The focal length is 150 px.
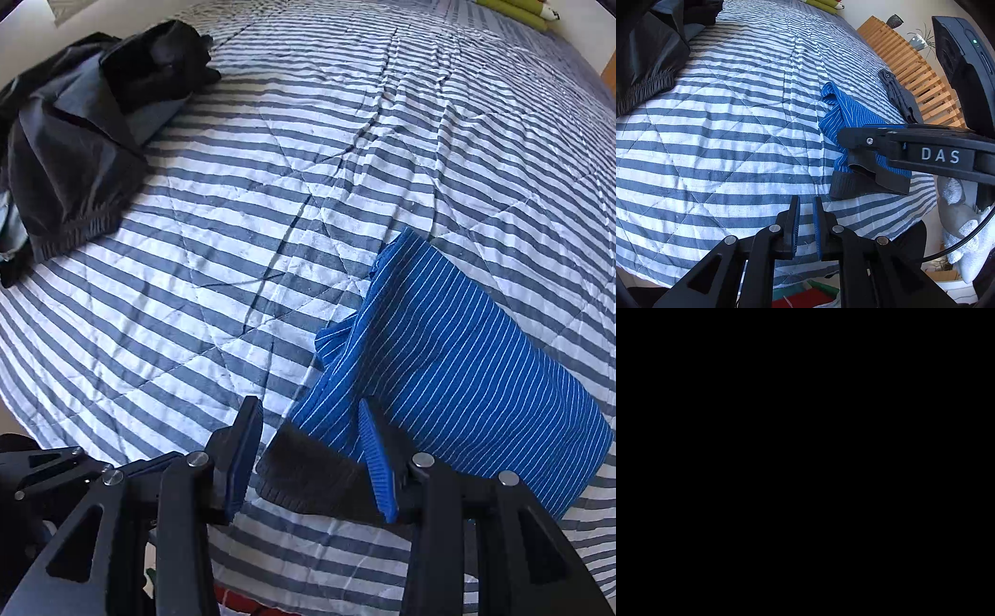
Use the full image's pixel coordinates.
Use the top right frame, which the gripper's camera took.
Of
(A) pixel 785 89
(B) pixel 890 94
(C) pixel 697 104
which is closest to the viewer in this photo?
(C) pixel 697 104

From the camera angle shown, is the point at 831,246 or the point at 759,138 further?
the point at 759,138

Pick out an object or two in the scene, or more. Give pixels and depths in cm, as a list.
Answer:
- waistband (852,186): 16.1 cm
- wooden slatted panel (911,64): 51.9 cm

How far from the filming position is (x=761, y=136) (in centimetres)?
14.5

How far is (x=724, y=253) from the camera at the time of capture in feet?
0.180

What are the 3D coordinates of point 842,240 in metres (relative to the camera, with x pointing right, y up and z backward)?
(0.019, -0.041, -0.066)

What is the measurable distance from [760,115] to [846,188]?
0.414 feet

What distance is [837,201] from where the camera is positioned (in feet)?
0.544

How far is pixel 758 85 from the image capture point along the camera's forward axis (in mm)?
162

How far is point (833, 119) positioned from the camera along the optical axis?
186mm

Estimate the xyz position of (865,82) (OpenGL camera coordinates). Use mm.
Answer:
(162, 215, -328)

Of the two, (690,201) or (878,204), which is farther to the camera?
(878,204)

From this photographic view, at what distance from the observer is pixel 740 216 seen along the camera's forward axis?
0.368 ft

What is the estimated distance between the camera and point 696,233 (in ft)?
0.284

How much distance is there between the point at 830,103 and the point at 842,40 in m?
0.416

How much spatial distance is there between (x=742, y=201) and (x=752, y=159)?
0.134ft

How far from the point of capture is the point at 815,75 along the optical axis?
223mm

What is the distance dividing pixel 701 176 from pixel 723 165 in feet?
0.078
